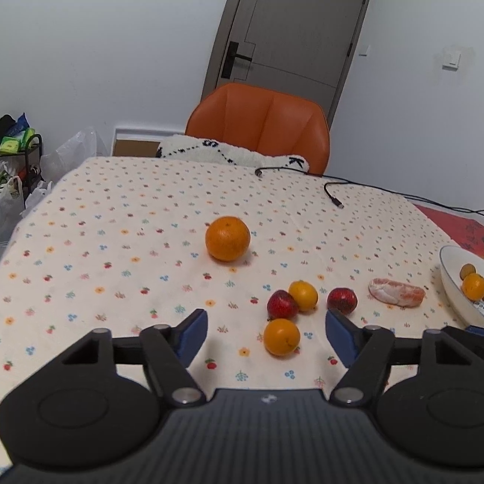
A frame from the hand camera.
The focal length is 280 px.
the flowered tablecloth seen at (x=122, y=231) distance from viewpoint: 26 cm
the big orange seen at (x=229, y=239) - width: 4 cm
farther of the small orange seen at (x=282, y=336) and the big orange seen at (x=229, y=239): The big orange
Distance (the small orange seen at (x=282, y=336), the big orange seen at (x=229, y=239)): 10 cm
